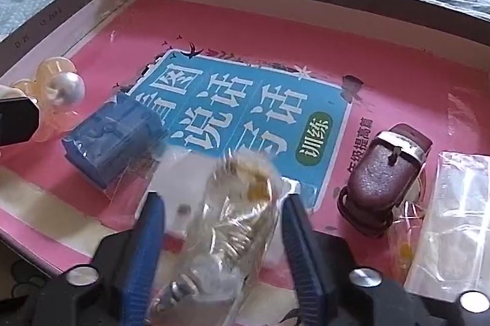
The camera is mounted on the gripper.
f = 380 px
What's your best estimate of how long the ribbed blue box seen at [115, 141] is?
4.4 centimeters

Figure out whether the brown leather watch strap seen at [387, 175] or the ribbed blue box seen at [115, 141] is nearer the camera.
the brown leather watch strap

